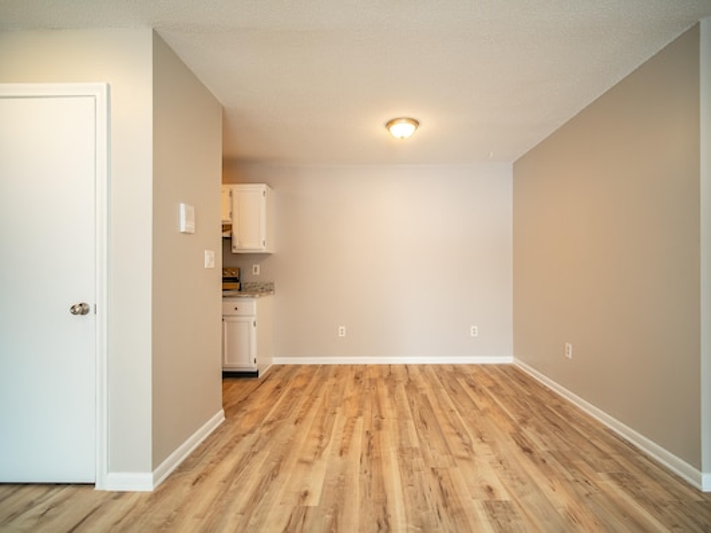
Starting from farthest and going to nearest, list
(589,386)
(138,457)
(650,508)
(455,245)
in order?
(455,245), (589,386), (138,457), (650,508)

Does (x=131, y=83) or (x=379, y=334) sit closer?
(x=131, y=83)

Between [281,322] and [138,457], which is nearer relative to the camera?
[138,457]

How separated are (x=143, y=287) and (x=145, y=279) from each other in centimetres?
4

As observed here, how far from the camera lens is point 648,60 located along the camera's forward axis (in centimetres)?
201

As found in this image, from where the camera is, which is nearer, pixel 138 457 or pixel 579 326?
pixel 138 457

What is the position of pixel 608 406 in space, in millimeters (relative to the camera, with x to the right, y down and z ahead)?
(1835, 1011, 2400)

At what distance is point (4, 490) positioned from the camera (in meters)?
1.92

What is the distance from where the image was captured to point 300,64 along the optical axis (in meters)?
2.21

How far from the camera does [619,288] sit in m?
2.29

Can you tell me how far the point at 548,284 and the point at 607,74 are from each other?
72.3 inches

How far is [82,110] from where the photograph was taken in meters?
1.95

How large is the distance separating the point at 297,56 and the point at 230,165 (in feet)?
8.32

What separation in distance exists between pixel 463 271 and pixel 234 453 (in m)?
3.12

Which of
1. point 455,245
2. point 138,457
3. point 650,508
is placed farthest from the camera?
point 455,245

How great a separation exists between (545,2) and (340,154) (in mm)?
2550

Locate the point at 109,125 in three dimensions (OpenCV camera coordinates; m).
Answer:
(-1.31, -0.75, 1.94)

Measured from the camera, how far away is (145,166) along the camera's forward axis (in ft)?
6.29

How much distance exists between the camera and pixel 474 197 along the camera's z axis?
425 centimetres

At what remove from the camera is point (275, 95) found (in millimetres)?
2606

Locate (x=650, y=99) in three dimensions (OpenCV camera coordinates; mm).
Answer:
(1807, -1020, 2016)

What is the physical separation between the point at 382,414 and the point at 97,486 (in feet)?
5.81

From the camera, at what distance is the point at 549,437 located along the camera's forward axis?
2.29 meters
